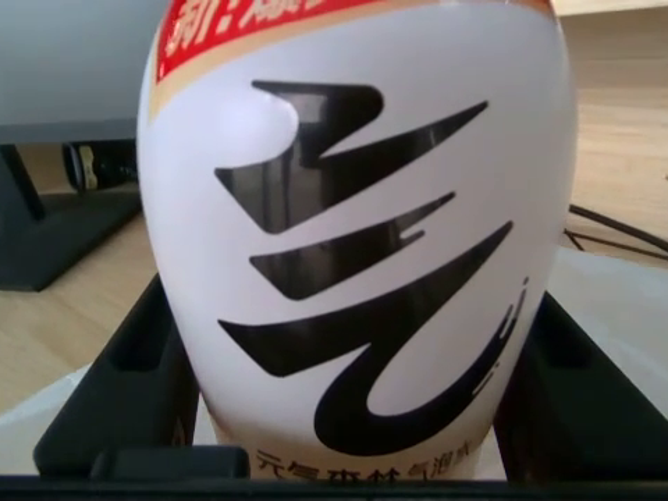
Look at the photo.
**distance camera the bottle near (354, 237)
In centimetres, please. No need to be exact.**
6 cm

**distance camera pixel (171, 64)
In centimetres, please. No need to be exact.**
6 cm

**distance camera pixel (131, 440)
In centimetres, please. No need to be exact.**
6 cm

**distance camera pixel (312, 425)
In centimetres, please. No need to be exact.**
7 cm

